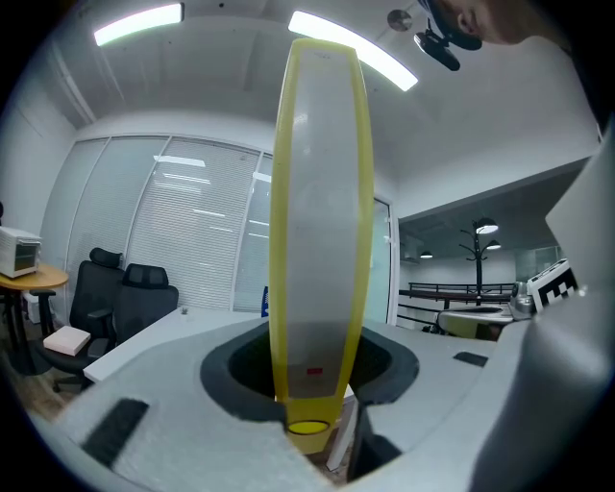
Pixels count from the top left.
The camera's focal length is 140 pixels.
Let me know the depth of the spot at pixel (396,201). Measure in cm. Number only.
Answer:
220.6
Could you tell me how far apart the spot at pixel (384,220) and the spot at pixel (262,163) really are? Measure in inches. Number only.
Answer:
76.2
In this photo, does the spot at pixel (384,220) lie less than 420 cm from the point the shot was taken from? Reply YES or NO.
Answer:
YES
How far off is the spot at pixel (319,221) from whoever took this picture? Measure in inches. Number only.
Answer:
2.7
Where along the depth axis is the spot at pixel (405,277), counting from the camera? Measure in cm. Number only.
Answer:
547.7
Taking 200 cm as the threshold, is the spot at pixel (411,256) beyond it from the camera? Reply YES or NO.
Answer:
YES
